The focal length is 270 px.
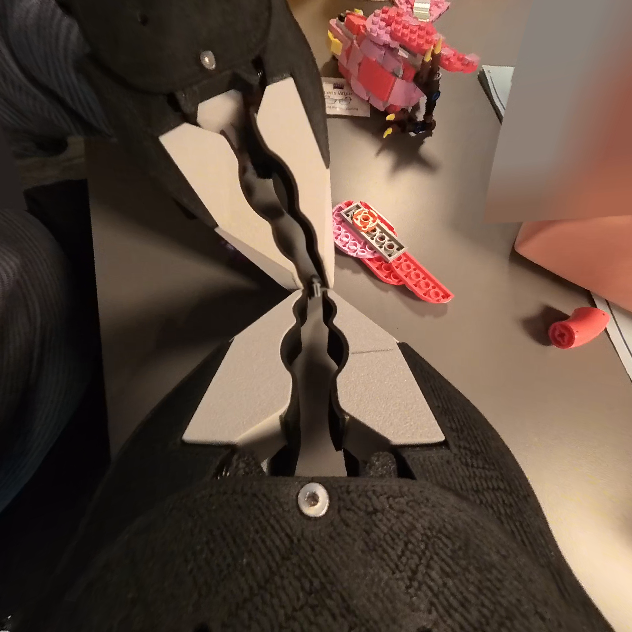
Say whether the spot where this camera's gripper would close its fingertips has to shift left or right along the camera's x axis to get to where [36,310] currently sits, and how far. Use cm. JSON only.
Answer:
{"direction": "left", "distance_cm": 21.3}

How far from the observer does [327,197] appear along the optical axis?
0.463ft

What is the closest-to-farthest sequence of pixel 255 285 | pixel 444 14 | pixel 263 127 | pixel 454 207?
pixel 263 127 → pixel 255 285 → pixel 454 207 → pixel 444 14

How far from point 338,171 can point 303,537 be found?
219mm

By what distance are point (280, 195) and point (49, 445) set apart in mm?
260

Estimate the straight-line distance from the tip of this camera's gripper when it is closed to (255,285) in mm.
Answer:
42

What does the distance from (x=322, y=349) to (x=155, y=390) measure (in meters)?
0.096

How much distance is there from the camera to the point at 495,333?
15.9cm

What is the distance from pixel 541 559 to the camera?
4.6 cm

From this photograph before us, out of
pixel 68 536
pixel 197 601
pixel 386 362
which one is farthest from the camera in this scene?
pixel 68 536

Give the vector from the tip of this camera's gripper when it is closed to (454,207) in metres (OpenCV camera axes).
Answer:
(0.101, -0.065, 0.039)

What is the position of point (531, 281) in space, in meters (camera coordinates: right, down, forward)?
(0.140, -0.022, 0.172)

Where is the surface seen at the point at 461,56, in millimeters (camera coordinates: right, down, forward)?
(98, -174, 178)

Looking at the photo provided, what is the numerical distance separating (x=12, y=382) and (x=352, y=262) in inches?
9.37

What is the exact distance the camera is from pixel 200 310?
16.4 centimetres

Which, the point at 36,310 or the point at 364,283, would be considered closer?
the point at 364,283

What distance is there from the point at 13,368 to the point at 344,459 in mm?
222

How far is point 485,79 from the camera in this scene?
24.2 centimetres

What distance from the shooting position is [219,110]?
128mm

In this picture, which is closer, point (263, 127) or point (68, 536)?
point (263, 127)

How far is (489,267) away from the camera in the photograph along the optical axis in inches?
6.91

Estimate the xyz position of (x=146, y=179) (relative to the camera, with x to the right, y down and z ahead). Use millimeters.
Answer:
(-128, -103, 201)

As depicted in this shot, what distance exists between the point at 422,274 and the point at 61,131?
28.1 centimetres

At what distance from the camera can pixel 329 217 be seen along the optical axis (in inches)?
5.74

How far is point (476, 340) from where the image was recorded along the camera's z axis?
0.157 metres

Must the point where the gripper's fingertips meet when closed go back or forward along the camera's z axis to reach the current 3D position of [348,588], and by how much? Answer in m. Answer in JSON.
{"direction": "back", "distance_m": 0.113}

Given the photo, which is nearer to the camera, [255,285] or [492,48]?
[255,285]
